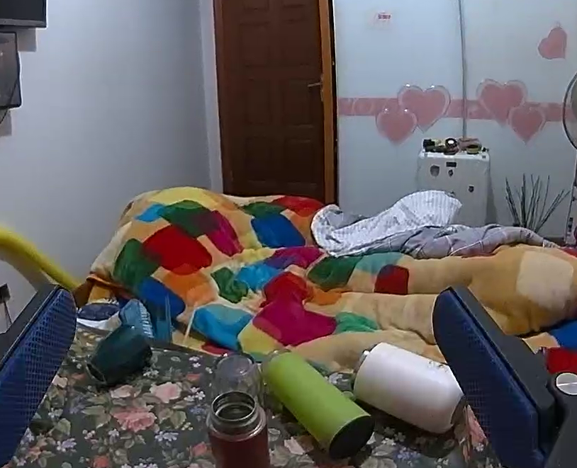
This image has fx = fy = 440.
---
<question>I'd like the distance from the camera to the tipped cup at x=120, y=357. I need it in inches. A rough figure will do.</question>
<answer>approx. 24 in</answer>
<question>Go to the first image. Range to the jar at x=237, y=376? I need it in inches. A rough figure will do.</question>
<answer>approx. 21 in</answer>
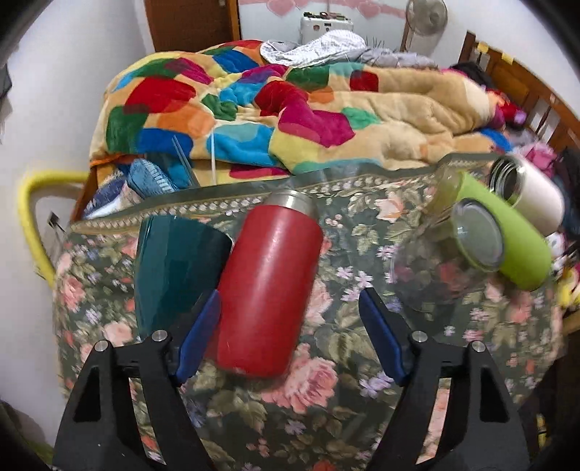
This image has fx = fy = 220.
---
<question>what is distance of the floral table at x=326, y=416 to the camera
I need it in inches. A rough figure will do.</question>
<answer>approx. 5 in</answer>
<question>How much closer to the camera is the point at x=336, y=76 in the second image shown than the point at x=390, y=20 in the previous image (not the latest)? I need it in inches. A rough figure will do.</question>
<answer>64 in</answer>
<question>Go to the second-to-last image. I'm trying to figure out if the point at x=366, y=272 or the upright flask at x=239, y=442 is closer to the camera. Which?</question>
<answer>the upright flask at x=239, y=442</answer>
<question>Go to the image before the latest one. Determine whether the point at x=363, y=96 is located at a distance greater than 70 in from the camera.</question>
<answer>yep</answer>
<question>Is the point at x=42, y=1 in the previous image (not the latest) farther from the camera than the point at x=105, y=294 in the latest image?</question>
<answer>yep</answer>
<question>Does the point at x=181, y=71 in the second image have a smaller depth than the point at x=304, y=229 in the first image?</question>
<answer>yep</answer>
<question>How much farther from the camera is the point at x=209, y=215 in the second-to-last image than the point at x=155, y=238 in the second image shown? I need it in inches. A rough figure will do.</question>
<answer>45 in</answer>
